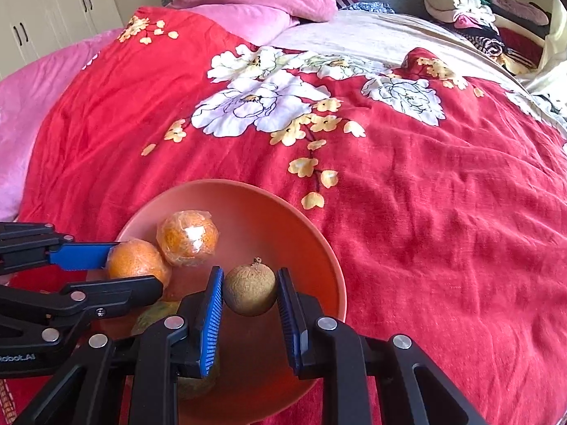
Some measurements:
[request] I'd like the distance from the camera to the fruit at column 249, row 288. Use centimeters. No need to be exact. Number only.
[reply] 11
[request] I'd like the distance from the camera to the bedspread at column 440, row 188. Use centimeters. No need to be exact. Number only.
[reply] 14
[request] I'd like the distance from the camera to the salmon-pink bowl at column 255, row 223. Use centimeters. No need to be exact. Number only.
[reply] 15
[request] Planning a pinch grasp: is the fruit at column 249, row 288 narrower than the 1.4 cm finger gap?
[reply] no
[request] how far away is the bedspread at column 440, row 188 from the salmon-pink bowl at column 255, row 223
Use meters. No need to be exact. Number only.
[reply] 0.14
